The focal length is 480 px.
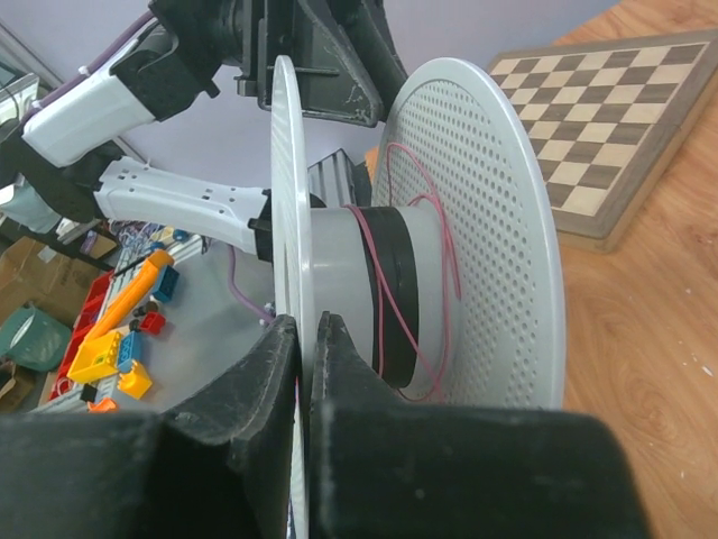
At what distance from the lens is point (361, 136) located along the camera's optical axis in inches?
32.19

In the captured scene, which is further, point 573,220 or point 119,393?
point 119,393

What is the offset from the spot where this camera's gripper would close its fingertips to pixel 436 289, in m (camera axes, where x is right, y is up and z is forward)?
(0.047, 0.010, 0.039)

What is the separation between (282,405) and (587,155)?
1.681ft

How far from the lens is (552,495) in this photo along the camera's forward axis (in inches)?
1.21

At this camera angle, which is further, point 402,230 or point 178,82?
point 178,82

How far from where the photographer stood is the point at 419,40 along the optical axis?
71.8 cm

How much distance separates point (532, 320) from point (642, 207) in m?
0.407

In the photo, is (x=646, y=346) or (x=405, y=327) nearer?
(x=405, y=327)

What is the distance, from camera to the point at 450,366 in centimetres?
19.1

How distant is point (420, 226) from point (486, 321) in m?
0.049

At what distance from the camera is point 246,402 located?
79 mm

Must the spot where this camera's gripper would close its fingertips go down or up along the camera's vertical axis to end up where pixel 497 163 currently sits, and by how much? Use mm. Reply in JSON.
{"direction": "up", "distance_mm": 49}

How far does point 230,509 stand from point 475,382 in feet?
0.426

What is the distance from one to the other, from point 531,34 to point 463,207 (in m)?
0.673

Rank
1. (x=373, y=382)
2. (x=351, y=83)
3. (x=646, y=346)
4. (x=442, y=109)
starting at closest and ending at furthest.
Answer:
(x=373, y=382) → (x=442, y=109) → (x=351, y=83) → (x=646, y=346)

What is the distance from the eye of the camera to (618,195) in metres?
0.462

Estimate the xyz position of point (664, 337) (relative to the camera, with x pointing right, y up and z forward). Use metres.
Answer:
(0.238, -0.053, 0.392)

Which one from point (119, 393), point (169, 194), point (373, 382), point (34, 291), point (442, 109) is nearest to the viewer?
point (373, 382)

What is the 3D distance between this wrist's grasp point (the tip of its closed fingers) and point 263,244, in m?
0.387

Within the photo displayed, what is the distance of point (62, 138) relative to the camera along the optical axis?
46.4 cm

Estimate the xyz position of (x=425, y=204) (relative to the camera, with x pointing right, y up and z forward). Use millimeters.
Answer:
(27, 27, 203)

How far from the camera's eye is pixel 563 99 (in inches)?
22.91

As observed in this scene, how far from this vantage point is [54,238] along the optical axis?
1516 millimetres

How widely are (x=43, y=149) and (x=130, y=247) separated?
1.995ft

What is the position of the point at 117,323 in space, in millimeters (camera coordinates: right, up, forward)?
(-441, -99, 844)

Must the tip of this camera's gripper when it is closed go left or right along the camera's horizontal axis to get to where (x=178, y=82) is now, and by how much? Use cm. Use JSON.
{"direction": "left", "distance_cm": 12.5}
